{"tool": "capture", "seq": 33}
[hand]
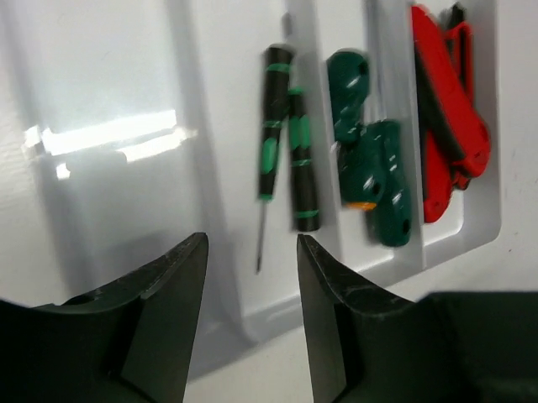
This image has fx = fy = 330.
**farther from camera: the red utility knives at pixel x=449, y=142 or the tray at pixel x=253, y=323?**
red utility knives

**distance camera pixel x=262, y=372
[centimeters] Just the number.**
24.3

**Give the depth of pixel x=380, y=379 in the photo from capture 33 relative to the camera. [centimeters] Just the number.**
5.4

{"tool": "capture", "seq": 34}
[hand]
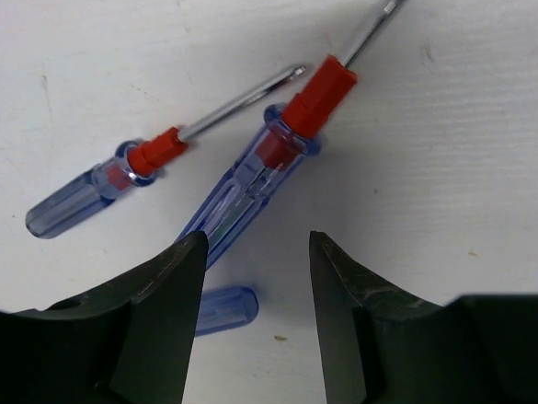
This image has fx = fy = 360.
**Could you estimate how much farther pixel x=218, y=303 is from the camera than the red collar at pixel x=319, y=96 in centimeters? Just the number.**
5.9

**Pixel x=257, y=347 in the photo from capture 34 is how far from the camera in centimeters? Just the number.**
20.5

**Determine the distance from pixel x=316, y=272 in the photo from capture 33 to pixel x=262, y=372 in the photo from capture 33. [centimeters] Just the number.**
18.0

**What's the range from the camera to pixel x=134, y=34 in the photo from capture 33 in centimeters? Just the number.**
18.0

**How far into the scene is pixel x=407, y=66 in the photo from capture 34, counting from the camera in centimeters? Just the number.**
11.9

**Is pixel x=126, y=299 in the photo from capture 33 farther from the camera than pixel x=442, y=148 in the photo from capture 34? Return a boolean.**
false

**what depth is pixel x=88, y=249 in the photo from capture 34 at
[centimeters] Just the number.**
19.8

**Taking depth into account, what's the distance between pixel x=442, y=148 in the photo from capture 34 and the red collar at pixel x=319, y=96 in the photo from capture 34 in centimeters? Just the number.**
4.9

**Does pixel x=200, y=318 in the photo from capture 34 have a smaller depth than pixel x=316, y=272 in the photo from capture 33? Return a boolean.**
false

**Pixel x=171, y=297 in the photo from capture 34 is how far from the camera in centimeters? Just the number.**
10.1

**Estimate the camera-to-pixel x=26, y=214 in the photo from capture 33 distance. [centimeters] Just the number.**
16.9

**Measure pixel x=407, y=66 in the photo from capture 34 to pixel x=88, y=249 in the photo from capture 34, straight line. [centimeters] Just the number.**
18.0

